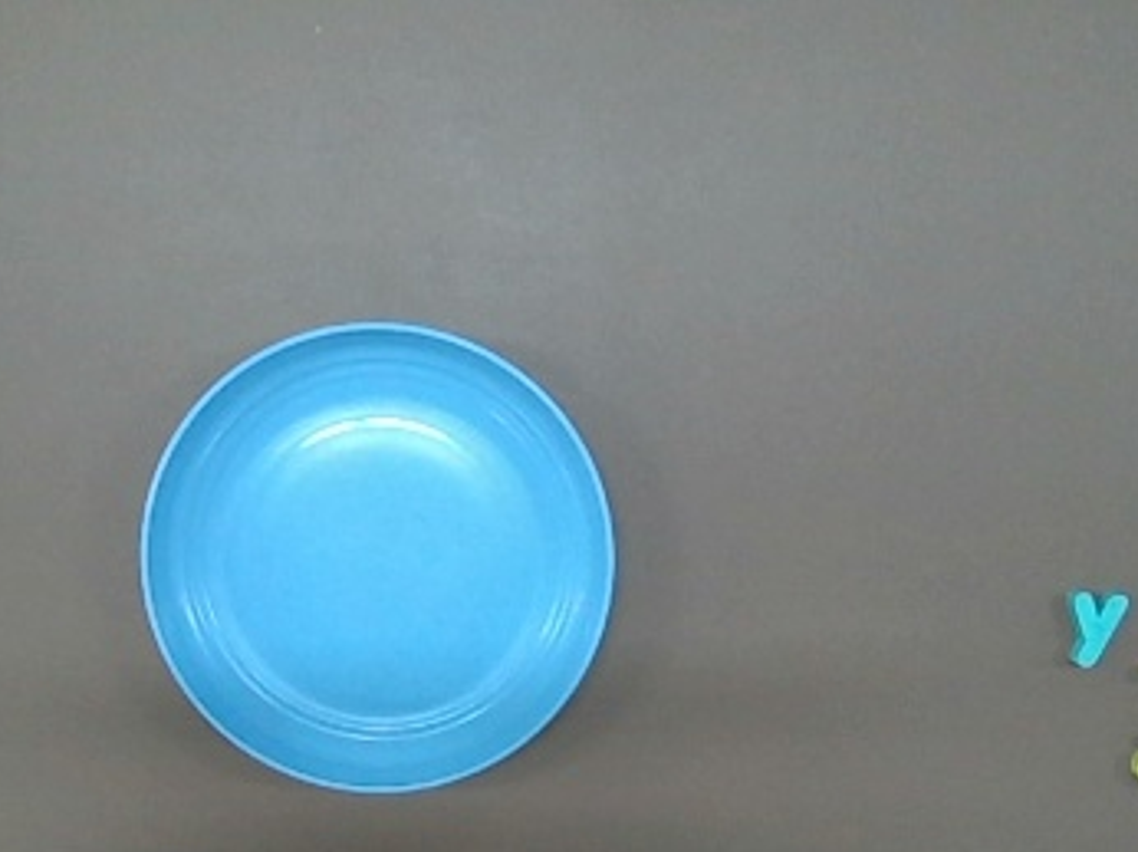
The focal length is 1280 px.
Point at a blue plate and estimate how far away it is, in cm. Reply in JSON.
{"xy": [373, 518], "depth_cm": 54.6}
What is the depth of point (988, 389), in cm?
53.8
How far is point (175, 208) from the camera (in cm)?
53.5
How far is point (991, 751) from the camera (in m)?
0.560
